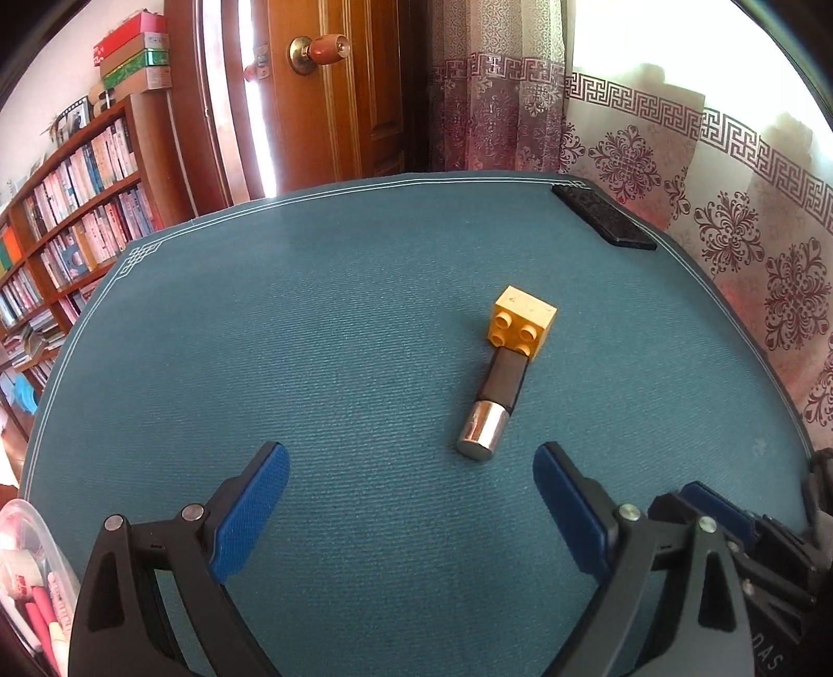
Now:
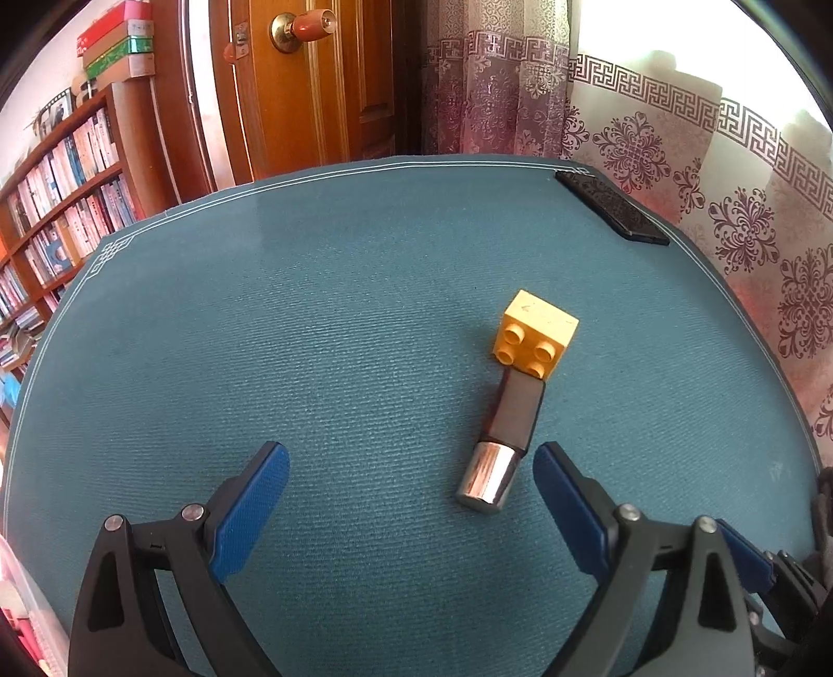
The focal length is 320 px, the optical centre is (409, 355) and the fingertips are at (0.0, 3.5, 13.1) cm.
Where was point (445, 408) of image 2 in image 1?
[449, 380]
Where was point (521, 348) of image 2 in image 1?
[510, 332]
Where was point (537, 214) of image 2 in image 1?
[533, 225]
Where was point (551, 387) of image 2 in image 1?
[537, 365]
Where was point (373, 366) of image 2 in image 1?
[389, 348]
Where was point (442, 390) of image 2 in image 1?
[446, 366]
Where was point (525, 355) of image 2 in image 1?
[513, 339]
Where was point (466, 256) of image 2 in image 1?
[468, 262]
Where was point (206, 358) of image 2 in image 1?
[221, 358]
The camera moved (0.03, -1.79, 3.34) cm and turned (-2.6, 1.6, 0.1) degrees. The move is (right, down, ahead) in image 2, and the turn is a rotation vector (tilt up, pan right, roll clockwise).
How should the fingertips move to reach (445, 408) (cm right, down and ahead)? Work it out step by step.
Same point in image 1: (449, 380)
Lens distortion: small
Corrected for the turn = (449, 380) rotated by (2.6, -1.6, -0.1) degrees = (440, 365)
Disparity in y = 365 - 408 = -43 px
Pixels from centre = 365 - 355 = 10 px
Depth = (focal length · move down - pixels from centre · move ahead) / disparity = (320 · (-1.79) - 10 · 3.34) / (-43) = (-572.8 - 33.4) / (-43) = -606.2 / (-43) = 14.1 cm
Right of the camera = (x - centre x) · depth / focal length = (445 - 409) · 14.1 / 320 = 1.6 cm
Down from the camera = (y - centre y) · depth / focal length = (408 - 355) · 14.1 / 320 = 2.3 cm
From the fingertips = (right, down, depth) - fingertips = (1.6, 2.3, 14.1) - (0.0, 3.5, 13.1) = (1.6, -1.2, 1.0) cm
Between the fingers? maybe
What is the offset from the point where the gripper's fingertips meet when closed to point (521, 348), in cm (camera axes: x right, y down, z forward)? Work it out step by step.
Same point in image 1: (510, 332)
Lens distortion: small
Corrected for the turn = (510, 332) rotated by (2.6, -1.6, -0.1) degrees = (501, 317)
Disparity in y = 317 - 348 = -31 px
Pixels from centre = 317 - 355 = -38 px
Depth = (focal length · move down - pixels from centre · move ahead) / disparity = (320 · (-1.79) - (-38) · 3.34) / (-31) = (-572.8 - (-126.92)) / (-31) = -445.88 / (-31) = 14.4 cm
Right of the camera ≈ 5.3 cm
Down from the camera ≈ -0.3 cm
From the fingertips = (right, down, depth) - fingertips = (5.3, -0.3, 14.4) - (0.0, 3.5, 13.1) = (5.3, -3.8, 1.3) cm
Between the fingers? no
